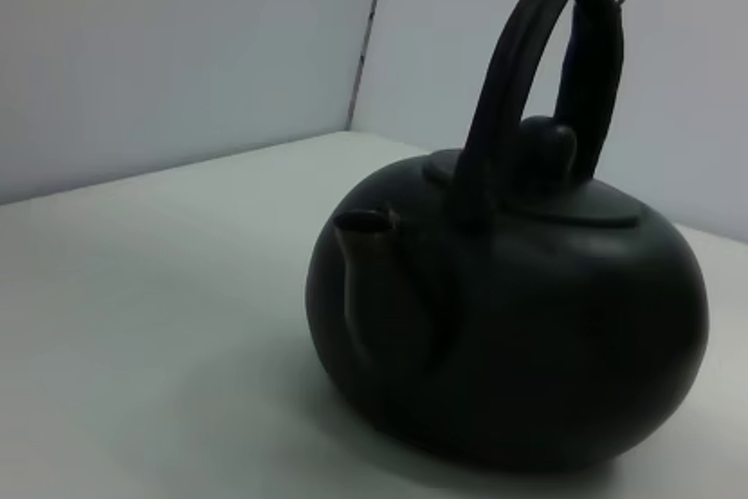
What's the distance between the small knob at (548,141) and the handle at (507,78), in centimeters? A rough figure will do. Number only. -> 4
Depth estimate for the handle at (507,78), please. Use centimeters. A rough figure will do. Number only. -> 32
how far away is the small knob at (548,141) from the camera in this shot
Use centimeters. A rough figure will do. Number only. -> 35
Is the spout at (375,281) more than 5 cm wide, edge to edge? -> No
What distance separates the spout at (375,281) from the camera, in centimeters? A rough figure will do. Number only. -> 30
